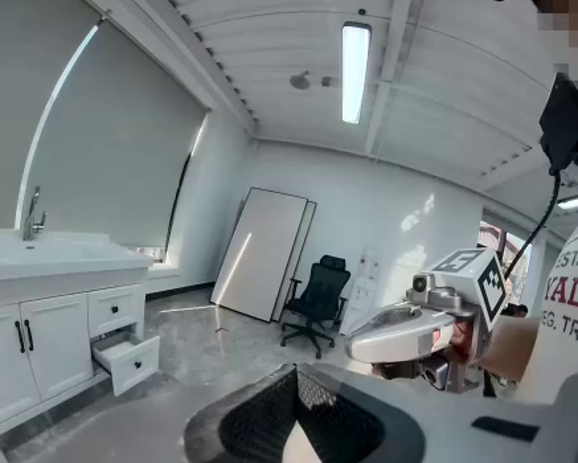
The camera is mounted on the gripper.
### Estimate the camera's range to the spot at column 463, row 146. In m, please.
2.241m

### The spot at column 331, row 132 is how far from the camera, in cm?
323.8cm

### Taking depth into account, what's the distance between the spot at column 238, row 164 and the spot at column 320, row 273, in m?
2.378m

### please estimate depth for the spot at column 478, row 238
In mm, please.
2647mm

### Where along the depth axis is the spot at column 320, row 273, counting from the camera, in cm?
270.7cm

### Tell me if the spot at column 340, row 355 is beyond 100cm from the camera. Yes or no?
Yes

